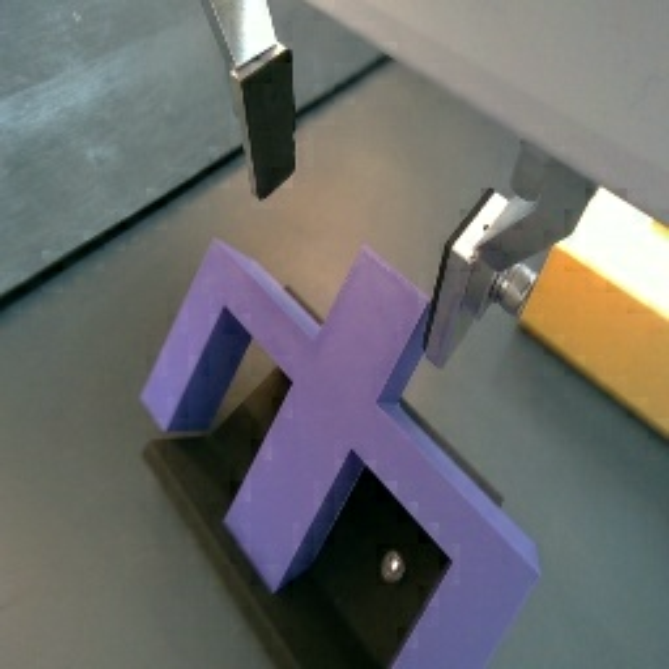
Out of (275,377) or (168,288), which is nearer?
(275,377)

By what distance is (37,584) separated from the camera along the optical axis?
0.18m

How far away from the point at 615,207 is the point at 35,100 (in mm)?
362

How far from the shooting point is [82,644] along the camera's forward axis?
0.17 metres

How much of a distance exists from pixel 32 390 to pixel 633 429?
13.28 inches

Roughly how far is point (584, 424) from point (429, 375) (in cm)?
8.8

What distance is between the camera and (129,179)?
28.4 centimetres

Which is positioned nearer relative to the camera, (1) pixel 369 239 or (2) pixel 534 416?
(2) pixel 534 416

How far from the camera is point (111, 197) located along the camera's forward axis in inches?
10.94

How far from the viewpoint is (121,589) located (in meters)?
0.18

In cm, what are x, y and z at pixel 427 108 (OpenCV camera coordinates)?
(9.7, -16.4, 39.3)

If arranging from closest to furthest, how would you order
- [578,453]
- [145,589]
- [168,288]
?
1. [145,589]
2. [578,453]
3. [168,288]

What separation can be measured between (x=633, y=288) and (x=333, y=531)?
0.579 ft

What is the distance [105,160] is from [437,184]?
0.25 meters

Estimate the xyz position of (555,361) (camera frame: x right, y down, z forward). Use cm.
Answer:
(14.0, 1.3, 24.9)

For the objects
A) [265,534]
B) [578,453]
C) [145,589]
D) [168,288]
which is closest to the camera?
[265,534]

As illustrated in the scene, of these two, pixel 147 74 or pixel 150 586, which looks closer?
pixel 150 586

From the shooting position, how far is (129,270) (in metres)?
0.27

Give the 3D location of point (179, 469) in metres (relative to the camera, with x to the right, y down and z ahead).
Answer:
(-0.062, 0.042, 0.170)

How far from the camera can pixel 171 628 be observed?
0.17 meters

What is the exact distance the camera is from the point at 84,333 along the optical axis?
24.5 cm

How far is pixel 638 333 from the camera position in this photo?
0.690ft

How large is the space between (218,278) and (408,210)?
7.24 inches
